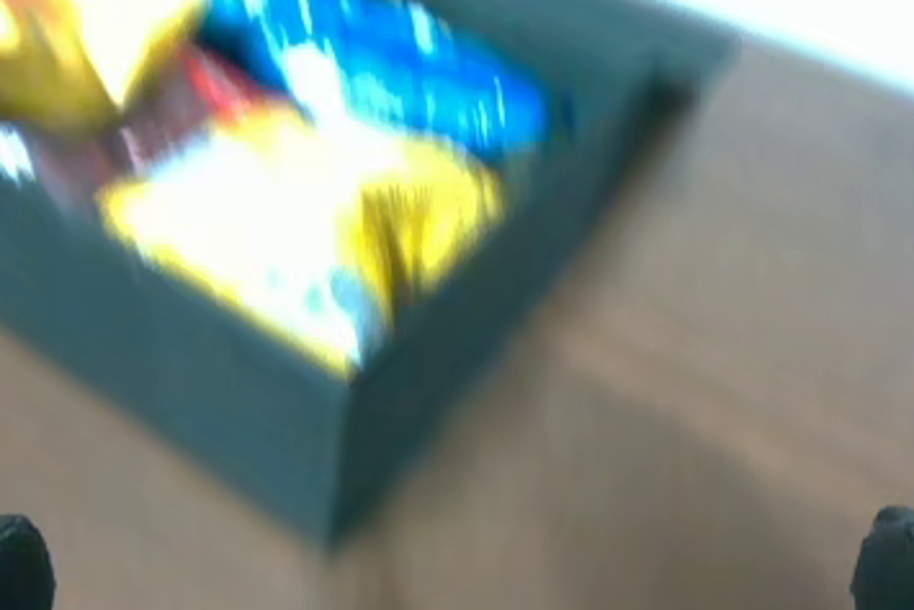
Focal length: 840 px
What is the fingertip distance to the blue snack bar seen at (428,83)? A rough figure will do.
24cm
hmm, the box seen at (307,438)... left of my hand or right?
Left
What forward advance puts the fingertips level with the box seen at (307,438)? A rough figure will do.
9cm
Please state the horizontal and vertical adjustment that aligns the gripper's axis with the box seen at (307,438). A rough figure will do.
Left by 3cm, then down by 5cm
